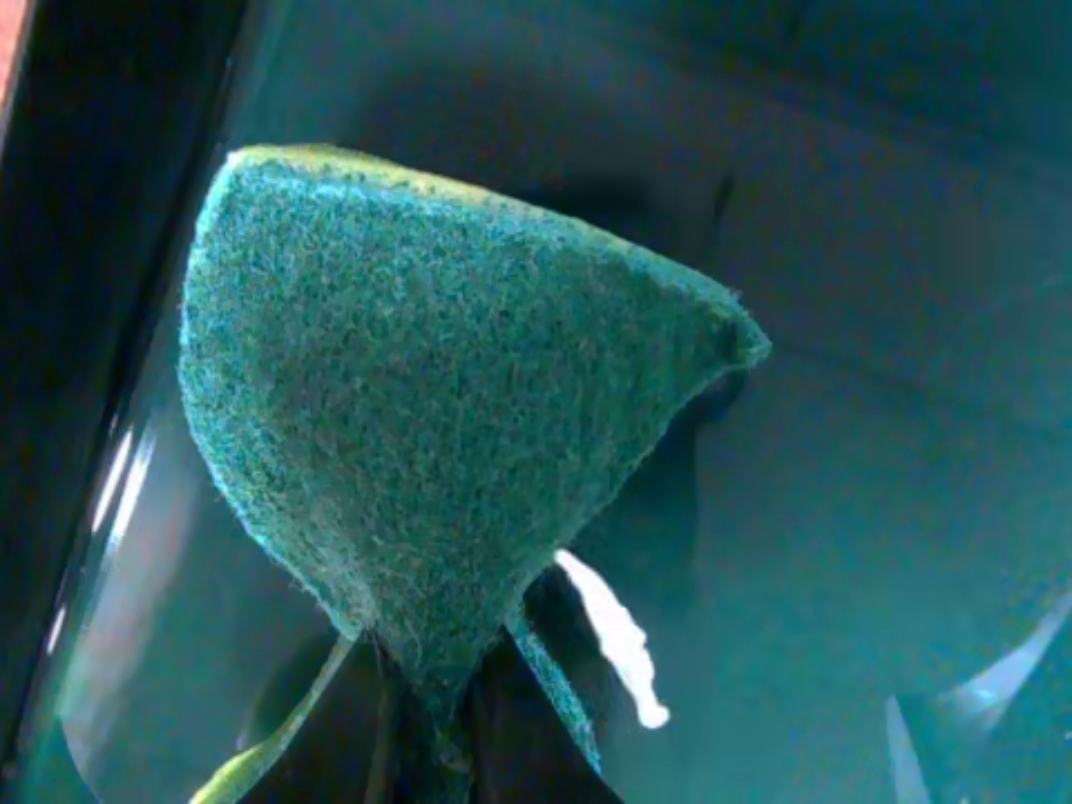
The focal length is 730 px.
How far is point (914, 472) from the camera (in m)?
0.113
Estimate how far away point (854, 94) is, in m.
0.105
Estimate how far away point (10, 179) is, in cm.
8.2
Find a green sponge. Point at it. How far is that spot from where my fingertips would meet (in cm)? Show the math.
Where the fingertips would meet: at (427, 660), depth ≈ 9.5 cm
Green sponge: at (452, 353), depth ≈ 8.4 cm
Forward = object depth - fingertip depth = 8.4 - 9.5 = -1.1 cm
Right of the fingertips ≈ 0.3 cm
Down from the fingertips ≈ -3.9 cm
Total distance = √(forward² + right² + down²) = √((-1.1)² + 0.3² + (-3.9)²) = 4.1 cm
